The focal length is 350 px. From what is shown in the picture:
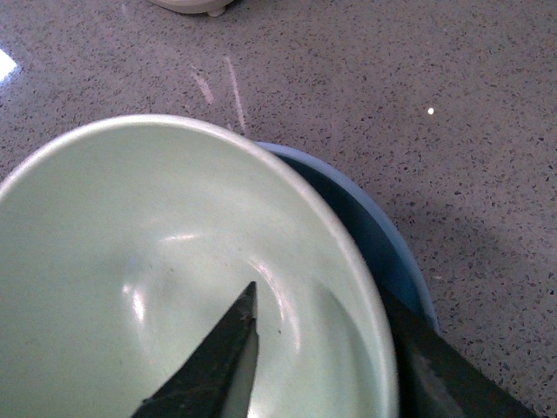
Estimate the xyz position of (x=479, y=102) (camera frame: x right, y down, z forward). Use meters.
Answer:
(0.114, -0.063, 0.196)

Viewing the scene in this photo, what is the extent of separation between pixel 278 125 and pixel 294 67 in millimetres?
45

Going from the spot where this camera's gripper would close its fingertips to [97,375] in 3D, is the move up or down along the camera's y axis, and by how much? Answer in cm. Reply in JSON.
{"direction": "down", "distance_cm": 3.9}

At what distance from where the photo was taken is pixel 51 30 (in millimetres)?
273

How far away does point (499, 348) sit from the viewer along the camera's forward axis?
151mm

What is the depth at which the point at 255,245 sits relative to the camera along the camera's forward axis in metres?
0.124

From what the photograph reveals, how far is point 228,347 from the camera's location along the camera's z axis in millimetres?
72

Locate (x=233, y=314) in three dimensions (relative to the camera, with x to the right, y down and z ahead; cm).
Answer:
(-1.1, 2.4, 8.3)

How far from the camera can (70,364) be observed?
4.94 inches

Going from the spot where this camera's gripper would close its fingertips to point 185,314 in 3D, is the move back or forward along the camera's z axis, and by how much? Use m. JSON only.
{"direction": "forward", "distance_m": 0.035}

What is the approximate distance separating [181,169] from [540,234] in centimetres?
16.8

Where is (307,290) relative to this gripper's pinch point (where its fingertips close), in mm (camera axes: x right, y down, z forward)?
(2, 3, 15)

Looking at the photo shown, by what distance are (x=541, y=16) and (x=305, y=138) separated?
0.540 feet

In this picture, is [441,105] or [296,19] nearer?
[441,105]

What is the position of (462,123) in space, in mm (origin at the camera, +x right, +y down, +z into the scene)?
(103, -50, 192)

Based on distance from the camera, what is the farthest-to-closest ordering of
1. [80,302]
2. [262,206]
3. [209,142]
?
[80,302] > [262,206] > [209,142]

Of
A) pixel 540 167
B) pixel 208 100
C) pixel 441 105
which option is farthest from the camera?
pixel 208 100

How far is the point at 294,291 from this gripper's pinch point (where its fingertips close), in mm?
22

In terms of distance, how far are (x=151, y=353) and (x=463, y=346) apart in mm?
134

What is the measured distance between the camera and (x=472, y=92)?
0.652 feet

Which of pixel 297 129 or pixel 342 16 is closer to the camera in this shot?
pixel 297 129

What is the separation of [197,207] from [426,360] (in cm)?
8.5

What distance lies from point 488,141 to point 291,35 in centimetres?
14.2

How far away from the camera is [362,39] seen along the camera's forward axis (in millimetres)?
225

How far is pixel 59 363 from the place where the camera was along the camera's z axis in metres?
0.123

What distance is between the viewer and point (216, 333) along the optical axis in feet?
0.251

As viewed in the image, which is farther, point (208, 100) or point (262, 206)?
point (208, 100)
